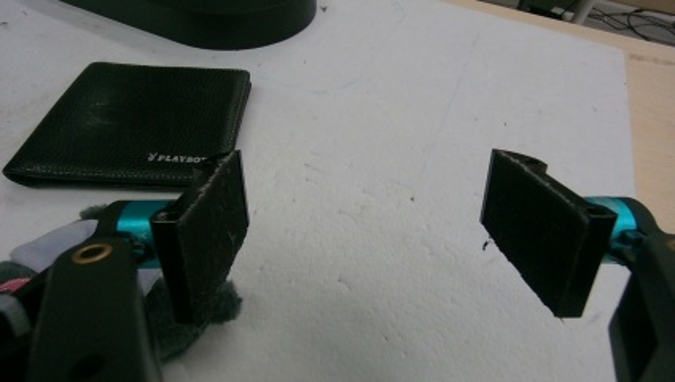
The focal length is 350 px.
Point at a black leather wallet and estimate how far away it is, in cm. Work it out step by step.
Pixel: (139, 121)
Endpoints: (40, 123), (237, 128)
Apparent size = sqrt((237 - 40)**2 + (128 - 123)**2) = 197 px
True size ~ 11.1 cm
Distance from the camera = focal length * true size / apparent size = 350 * 11.1 / 197 = 19.7 cm
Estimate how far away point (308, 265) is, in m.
0.168
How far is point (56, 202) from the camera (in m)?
0.183
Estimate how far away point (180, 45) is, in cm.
28.3
